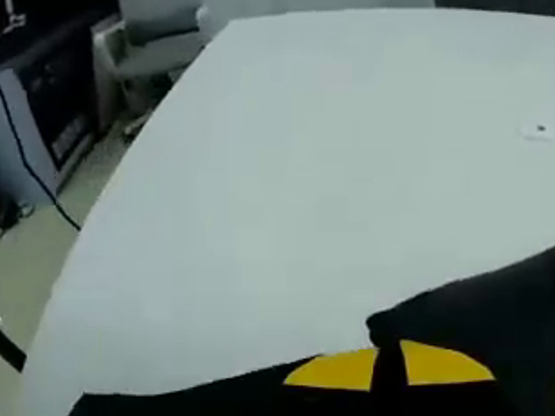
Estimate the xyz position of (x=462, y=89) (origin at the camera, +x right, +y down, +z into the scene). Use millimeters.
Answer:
(236, -156, 437)

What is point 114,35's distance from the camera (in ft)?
5.761

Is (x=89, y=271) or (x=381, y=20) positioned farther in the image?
(x=381, y=20)

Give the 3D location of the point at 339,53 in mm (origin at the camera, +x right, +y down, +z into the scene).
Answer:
(93, -252, 582)

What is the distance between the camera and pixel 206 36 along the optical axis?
1.719 m

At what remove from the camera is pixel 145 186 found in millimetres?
375

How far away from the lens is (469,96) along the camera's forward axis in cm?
41.8

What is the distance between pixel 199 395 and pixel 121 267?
0.138 meters

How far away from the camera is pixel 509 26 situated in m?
0.659

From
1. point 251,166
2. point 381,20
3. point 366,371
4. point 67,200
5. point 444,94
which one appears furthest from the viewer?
point 67,200

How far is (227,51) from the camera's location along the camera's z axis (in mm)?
670

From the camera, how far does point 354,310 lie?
23.3cm

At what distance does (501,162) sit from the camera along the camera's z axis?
1.026ft

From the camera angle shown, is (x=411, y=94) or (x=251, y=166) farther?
(x=411, y=94)

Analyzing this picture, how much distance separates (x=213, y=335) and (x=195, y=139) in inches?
9.96

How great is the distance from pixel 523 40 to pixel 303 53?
0.436 metres

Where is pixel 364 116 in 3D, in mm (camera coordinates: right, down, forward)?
(96, -103, 410)

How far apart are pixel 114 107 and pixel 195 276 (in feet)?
7.312

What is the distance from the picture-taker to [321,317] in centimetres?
23.4

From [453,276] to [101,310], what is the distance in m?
0.258

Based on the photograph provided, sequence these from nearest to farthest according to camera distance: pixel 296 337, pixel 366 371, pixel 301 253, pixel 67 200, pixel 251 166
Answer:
pixel 366 371, pixel 296 337, pixel 301 253, pixel 251 166, pixel 67 200

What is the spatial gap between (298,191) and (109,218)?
186 millimetres

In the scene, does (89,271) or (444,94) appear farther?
(444,94)
